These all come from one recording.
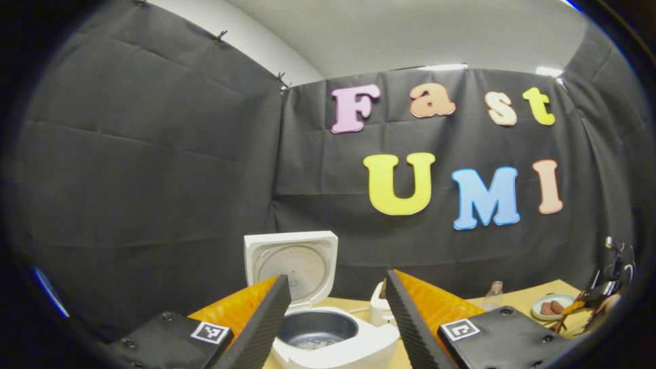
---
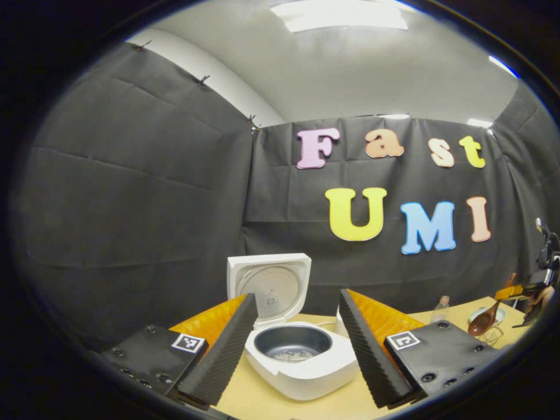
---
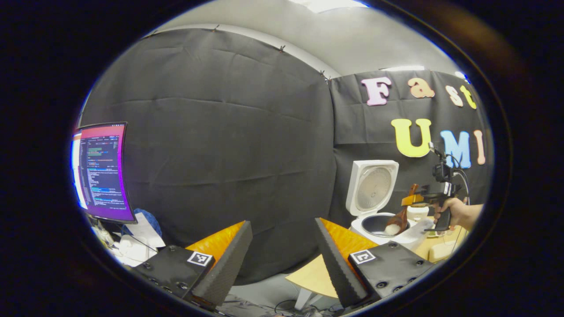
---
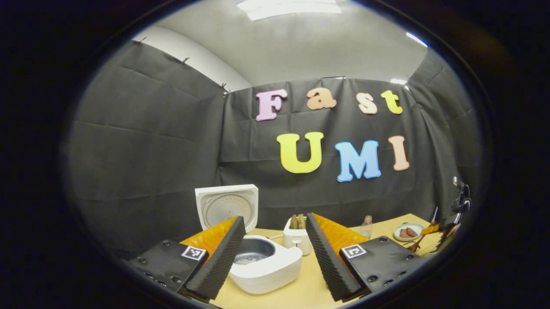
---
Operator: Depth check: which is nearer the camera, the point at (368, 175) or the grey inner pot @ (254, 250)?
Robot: the grey inner pot @ (254, 250)
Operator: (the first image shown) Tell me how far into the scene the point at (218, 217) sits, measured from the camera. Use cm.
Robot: 91 centimeters
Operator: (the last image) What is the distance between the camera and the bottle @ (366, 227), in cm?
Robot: 46 centimeters
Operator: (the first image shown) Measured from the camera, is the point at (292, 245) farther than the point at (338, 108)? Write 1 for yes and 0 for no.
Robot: 0
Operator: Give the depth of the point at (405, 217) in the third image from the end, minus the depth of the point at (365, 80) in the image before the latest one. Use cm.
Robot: -17 centimeters
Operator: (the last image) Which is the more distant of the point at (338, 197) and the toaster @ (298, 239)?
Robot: the point at (338, 197)
